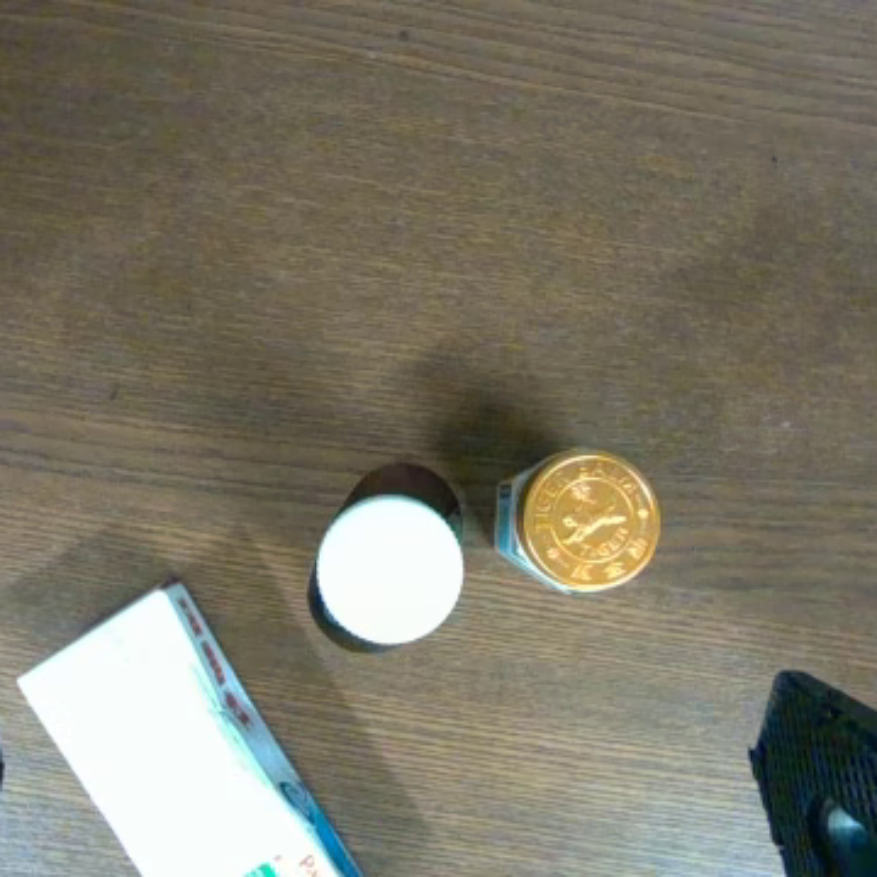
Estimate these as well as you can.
Assuming the lens faces south, is the white cap at (390,556) west or east of the gold-lidded jar?
east
Sweeping a sheet leftward across the whole view, which ends up covered first: the white cap at (390,556) or the gold-lidded jar?
the gold-lidded jar
